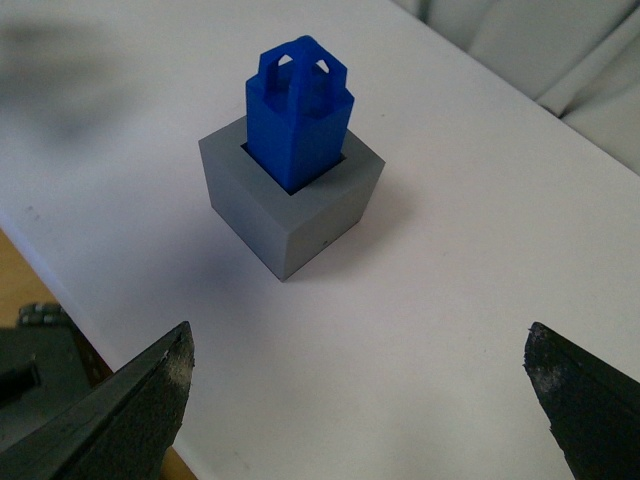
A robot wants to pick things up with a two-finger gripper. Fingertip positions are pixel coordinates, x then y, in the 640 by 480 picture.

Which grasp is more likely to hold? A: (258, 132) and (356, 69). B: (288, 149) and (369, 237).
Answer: A

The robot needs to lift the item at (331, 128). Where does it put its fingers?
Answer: [[235, 73], [362, 94]]

